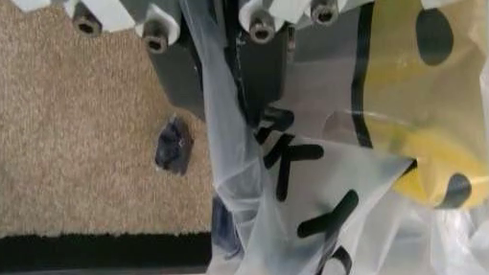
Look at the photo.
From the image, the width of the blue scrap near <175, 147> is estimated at 43 millimeters.
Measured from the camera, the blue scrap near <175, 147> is 388 millimeters away.
